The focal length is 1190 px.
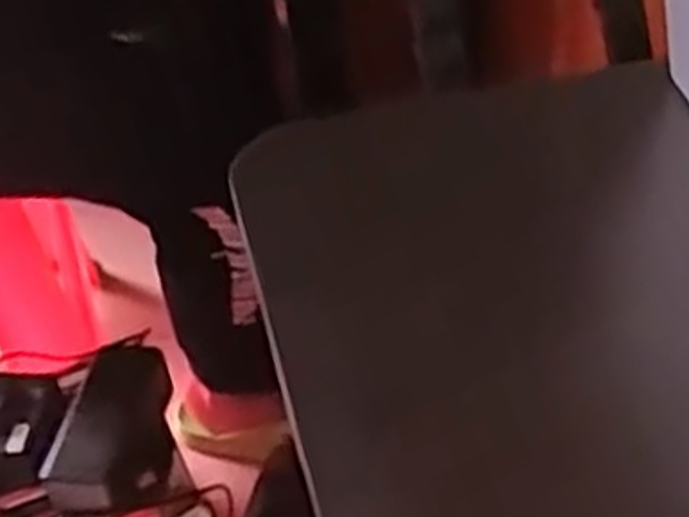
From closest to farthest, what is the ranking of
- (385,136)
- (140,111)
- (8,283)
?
(385,136)
(140,111)
(8,283)

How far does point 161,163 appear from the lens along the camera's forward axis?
3.212 ft

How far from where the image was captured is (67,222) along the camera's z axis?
4.851 feet

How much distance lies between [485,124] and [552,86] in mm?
34

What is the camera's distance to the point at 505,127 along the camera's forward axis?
51.2cm

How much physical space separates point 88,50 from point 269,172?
0.409m

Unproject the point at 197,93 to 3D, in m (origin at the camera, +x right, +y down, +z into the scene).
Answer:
(-0.108, -0.123, 0.904)

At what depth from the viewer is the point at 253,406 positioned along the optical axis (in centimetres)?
130.1

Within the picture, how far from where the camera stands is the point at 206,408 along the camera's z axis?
1304mm

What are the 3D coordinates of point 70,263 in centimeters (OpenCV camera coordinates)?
(-33.9, 0.6, 153.6)

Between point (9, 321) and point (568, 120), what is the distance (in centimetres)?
120.2

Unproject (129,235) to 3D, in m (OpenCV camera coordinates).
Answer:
(-0.261, -0.029, 1.499)

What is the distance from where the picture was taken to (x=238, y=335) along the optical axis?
121.2cm

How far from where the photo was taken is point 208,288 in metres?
1.134

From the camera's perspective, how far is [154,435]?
94.8 centimetres

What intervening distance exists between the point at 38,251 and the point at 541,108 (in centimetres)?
110.0

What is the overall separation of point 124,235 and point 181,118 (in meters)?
0.599

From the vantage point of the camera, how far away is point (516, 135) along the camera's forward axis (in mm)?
516

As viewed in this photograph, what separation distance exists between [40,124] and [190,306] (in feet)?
0.905

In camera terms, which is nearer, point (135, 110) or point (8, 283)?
point (135, 110)

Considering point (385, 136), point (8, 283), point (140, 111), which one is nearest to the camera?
point (385, 136)

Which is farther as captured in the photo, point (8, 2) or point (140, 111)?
point (140, 111)
